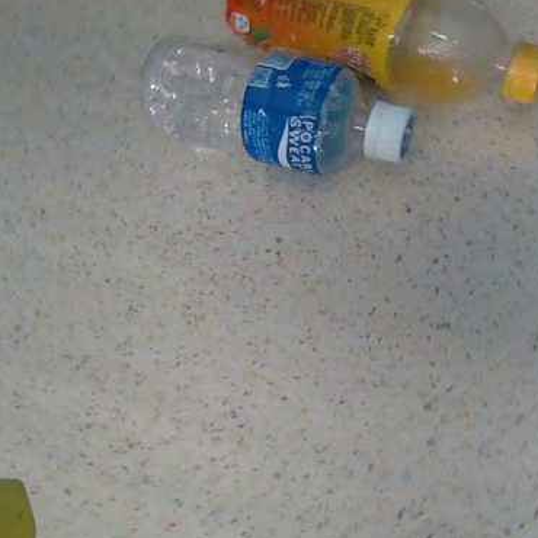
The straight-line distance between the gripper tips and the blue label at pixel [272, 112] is 253 mm.
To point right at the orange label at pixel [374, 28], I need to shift 38 mm right and 66 mm up.
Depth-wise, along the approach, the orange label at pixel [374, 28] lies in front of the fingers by 287 mm.
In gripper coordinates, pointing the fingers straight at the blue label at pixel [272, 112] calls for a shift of 19 mm left and 25 mm up.
